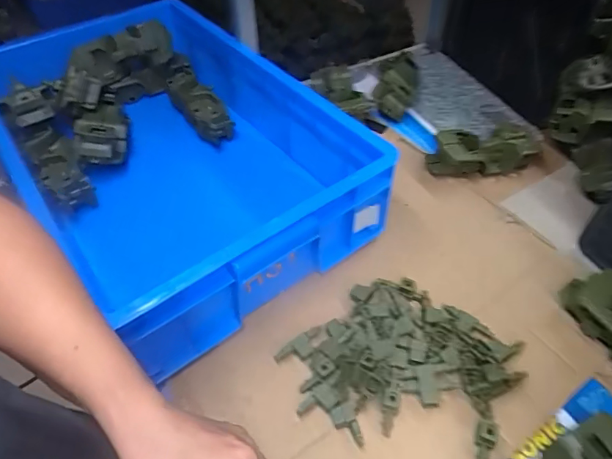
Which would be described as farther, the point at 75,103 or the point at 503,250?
the point at 75,103

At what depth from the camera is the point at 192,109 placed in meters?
0.787

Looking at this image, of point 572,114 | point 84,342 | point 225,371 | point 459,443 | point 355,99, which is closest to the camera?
point 84,342

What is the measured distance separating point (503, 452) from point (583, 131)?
1.677 feet

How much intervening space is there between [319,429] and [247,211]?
38.5 centimetres

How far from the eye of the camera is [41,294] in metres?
0.299

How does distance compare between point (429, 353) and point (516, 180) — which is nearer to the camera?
point (429, 353)

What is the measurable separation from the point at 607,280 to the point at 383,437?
12.53 inches

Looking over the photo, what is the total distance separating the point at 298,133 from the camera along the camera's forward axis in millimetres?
730

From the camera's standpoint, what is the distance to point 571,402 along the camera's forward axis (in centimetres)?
52.2

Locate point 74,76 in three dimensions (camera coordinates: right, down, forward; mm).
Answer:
(-370, -246, 722)

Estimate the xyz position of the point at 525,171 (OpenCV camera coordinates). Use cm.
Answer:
(37.4, -10.0, 75.9)

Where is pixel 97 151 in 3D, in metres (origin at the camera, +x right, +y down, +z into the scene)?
(-0.329, -0.124, 0.717)

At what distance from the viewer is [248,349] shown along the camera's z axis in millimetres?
569

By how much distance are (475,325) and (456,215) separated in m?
0.199

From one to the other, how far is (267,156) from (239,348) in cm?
36.2

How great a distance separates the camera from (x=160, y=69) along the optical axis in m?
0.881

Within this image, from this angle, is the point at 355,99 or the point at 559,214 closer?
the point at 559,214

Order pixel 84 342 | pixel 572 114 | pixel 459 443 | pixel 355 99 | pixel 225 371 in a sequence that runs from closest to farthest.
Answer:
pixel 84 342
pixel 459 443
pixel 225 371
pixel 572 114
pixel 355 99

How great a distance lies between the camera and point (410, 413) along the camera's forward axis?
0.513m

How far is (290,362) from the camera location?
554mm

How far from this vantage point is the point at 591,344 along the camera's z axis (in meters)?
0.556

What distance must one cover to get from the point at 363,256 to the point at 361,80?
481 mm
